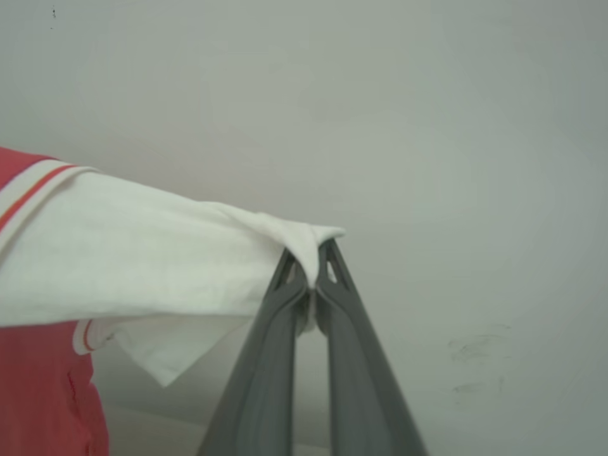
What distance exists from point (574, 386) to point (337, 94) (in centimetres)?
66.3

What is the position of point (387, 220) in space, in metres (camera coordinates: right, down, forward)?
(0.118, -0.012, 0.435)

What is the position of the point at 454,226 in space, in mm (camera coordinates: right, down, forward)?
(212, -3, 432)

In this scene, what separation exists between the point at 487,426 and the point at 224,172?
26.25 inches

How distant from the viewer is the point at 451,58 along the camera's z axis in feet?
1.13

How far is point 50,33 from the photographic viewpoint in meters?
0.37

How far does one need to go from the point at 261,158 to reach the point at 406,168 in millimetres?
192

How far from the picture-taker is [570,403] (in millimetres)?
553

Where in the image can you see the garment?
(144, 259)

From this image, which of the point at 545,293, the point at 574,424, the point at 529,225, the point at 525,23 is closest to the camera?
the point at 525,23

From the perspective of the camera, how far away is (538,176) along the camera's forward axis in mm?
393

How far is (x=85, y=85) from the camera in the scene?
0.39 meters

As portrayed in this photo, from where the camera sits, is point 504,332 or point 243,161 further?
point 504,332

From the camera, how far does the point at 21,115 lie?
41.1 cm

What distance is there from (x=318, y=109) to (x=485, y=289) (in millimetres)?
369

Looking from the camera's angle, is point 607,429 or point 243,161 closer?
point 243,161

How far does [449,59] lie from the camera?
345mm

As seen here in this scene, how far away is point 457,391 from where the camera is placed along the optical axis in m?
0.55
